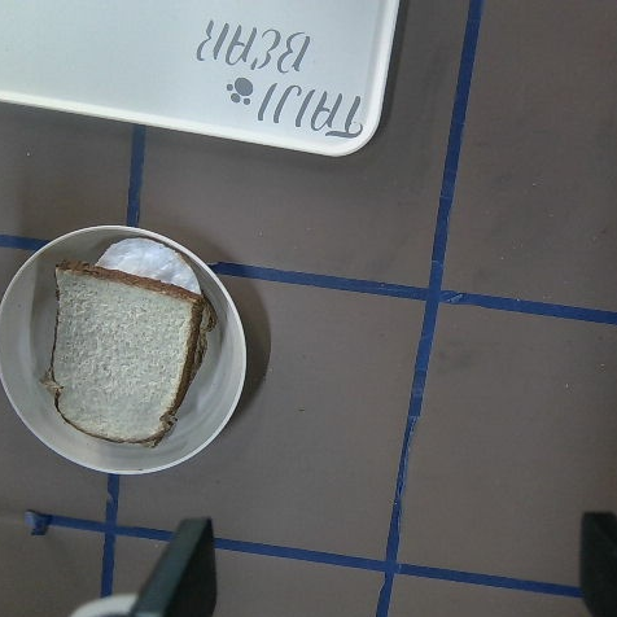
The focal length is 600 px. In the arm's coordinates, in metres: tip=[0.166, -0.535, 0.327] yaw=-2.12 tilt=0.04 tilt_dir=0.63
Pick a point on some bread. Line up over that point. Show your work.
Bread: pixel (128, 346)
Where the gripper would land: (379, 342)
Gap right in the picture ~ -0.195 m
Gap up in the picture ~ 0.005 m
Picture right, in the arm's axes = (cos(yaw), sin(yaw)) = (cos(-2.12), sin(-2.12)) = (-0.522, -0.853)
Picture up, in the arm's axes = (-sin(yaw), cos(yaw)) = (0.853, -0.522)
Move = gap right * picture right + gap up * picture up = -0.195 * (-0.522, -0.853) + 0.005 * (0.853, -0.522) = (0.106, 0.164) m
New position = tip + move = (0.166, -0.535) + (0.106, 0.164) = (0.272, -0.371) m
Distance to move = sqrt(0.106**2 + 0.164**2) = 0.195 m
Lined up already (within 0.02 m)? 0.195 >= 0.02, so no
